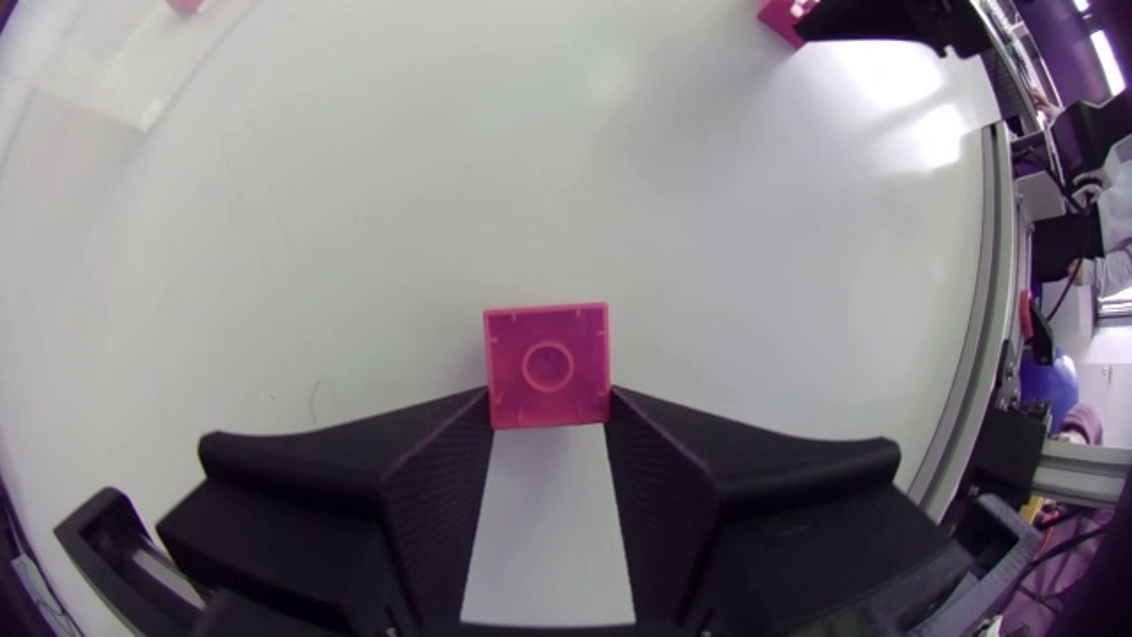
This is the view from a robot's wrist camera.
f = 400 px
Query: is the brick over 2 centimetres wide
(Y/N)
Result: Y.
Query: Can you tell how far the brick is from the camera?
Result: 10.5 centimetres.
